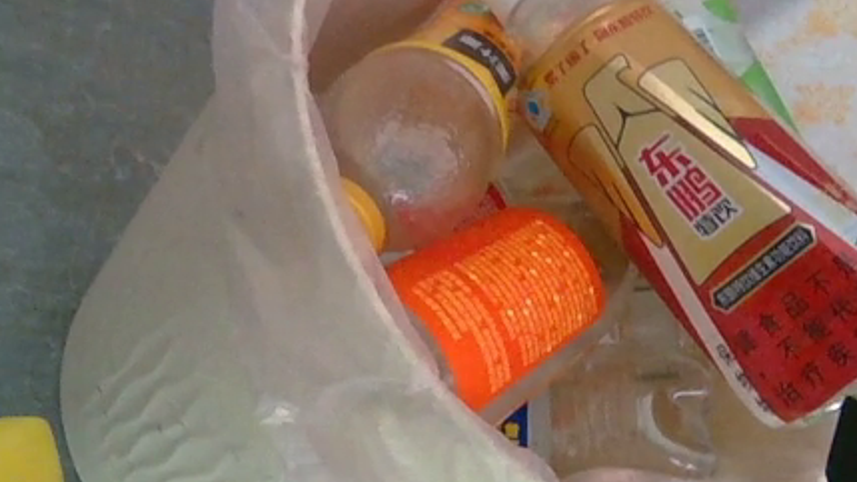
- Measured horizontally, which side edge of the photo is a longer distance from the bin located at <162, 405>: left or right?
- right
- Swiping the red-and-gold labelled bottle located at <704, 203> toward the gripper: right or left, from the camera's view?
- left
